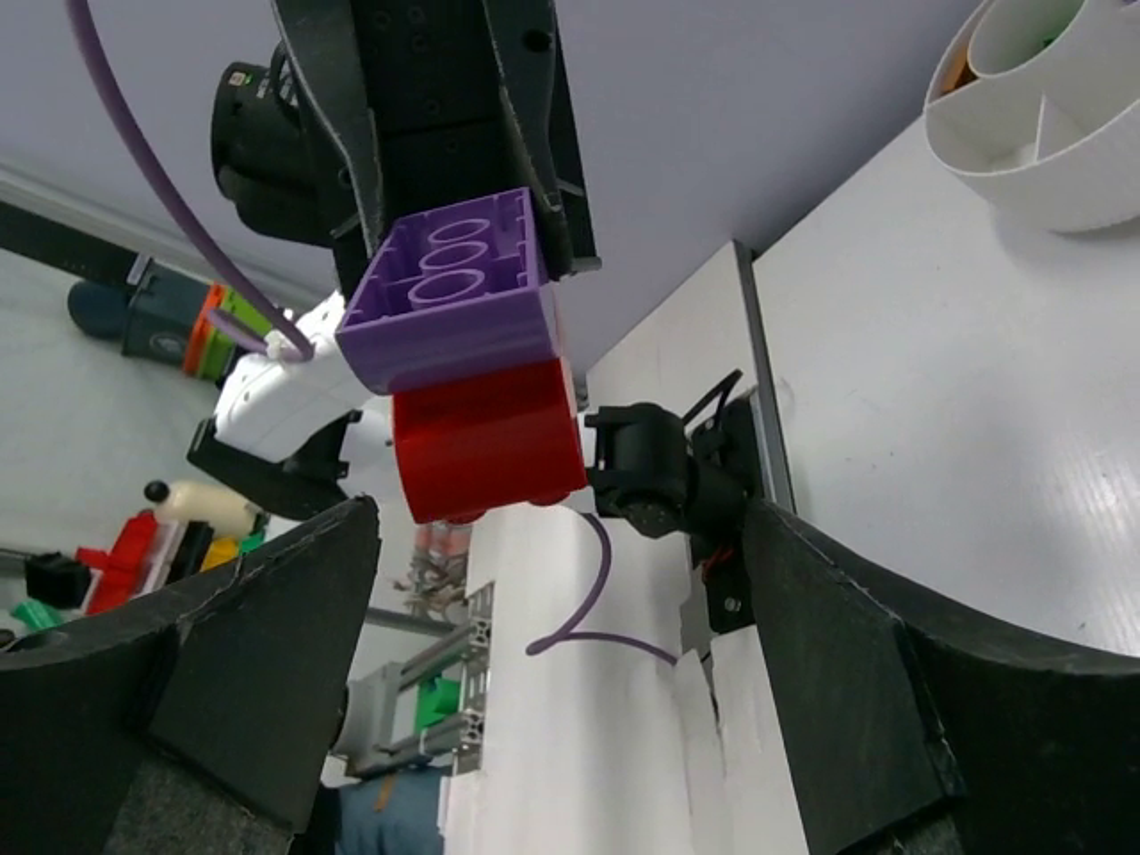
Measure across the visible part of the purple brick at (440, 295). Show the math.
Physical span ~ 3.2 cm
Opposite edges: (343, 319), (544, 271)
Apparent span = sqrt((544 - 343)**2 + (319 - 271)**2) = 207 px
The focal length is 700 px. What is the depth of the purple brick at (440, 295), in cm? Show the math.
Distance from the camera = focal length * physical span / apparent span = 700 * 3.2 / 207 = 10.8 cm
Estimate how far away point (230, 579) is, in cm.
9.7
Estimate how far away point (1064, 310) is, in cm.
41.0
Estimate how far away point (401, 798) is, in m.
0.963
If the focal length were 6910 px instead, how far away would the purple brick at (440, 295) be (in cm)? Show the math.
Distance from the camera = focal length * physical span / apparent span = 6910 * 3.2 / 207 = 106.8 cm
